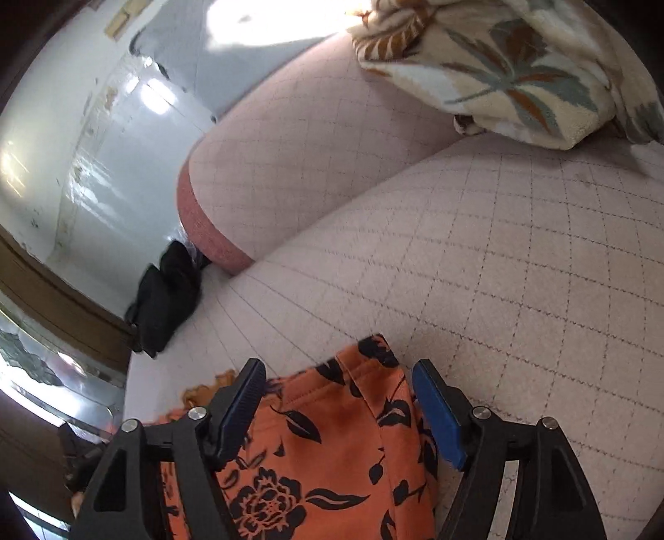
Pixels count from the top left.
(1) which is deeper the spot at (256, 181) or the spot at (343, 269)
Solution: the spot at (256, 181)
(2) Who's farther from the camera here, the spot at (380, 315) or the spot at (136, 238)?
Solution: the spot at (136, 238)
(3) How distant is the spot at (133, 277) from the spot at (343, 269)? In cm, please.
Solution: approximately 104.3 centimeters
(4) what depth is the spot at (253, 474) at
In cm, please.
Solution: approximately 16.8 centimeters
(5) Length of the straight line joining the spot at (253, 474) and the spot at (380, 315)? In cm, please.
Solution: approximately 17.5 centimeters
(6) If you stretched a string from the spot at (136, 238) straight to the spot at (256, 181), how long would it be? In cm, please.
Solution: approximately 69.8 centimeters
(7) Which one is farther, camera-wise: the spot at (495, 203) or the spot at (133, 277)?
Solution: the spot at (133, 277)
